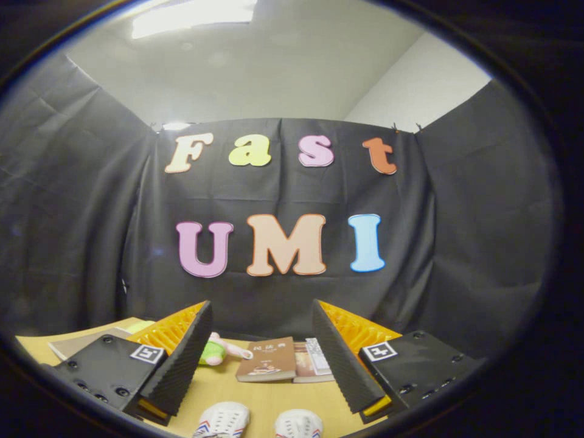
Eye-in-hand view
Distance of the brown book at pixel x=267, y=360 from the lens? 47 centimetres.
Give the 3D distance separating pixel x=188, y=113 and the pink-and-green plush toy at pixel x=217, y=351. 294 centimetres.
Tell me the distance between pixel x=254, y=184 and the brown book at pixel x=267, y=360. 94 centimetres.
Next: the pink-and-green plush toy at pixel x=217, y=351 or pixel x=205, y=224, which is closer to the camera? The pink-and-green plush toy at pixel x=217, y=351.
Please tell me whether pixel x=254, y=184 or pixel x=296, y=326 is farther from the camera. Pixel x=254, y=184.
